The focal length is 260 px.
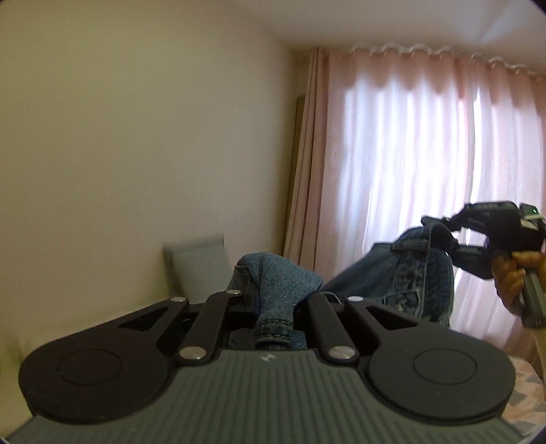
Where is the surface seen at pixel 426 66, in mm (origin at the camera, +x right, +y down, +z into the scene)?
(1248, -1196, 1448)

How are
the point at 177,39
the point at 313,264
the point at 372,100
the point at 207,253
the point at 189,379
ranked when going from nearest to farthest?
the point at 189,379
the point at 177,39
the point at 207,253
the point at 372,100
the point at 313,264

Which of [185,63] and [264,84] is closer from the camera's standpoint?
[185,63]

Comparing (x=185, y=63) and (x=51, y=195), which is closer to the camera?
(x=51, y=195)

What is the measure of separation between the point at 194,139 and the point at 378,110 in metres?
1.386

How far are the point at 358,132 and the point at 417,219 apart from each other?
79.7 centimetres

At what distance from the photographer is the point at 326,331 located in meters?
0.071

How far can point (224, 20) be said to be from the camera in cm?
121.4

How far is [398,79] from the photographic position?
62.77 inches

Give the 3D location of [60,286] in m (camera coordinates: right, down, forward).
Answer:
(-0.867, 0.284, 0.778)

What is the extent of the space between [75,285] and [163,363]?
115.4 cm

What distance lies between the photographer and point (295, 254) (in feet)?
7.094

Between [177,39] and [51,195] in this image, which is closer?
[51,195]

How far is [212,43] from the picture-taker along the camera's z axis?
1.203m

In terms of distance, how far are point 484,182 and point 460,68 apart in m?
0.913

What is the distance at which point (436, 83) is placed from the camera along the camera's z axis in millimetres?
1430

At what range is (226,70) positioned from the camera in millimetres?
1351

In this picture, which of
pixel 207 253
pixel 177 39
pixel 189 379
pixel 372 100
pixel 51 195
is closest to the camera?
pixel 189 379

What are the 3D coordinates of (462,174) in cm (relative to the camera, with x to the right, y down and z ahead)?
(139.4, -31.6, 140.9)

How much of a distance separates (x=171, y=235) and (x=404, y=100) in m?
1.864

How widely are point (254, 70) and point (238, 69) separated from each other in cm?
17.4

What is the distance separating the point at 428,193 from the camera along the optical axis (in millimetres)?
1561

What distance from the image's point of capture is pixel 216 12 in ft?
3.746
